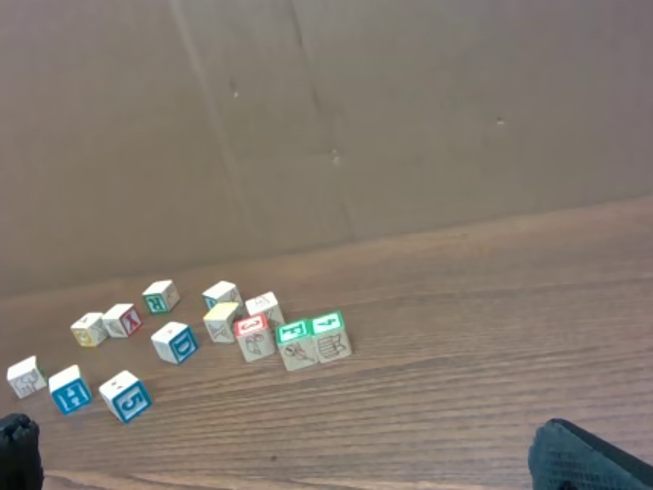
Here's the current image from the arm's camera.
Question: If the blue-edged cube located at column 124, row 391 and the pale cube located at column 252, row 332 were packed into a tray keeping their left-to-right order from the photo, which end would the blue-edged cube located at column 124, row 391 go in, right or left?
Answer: left

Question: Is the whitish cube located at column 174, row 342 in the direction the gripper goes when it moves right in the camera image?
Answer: no

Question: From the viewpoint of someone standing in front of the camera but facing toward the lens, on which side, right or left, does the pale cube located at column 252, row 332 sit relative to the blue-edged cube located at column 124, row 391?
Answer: left

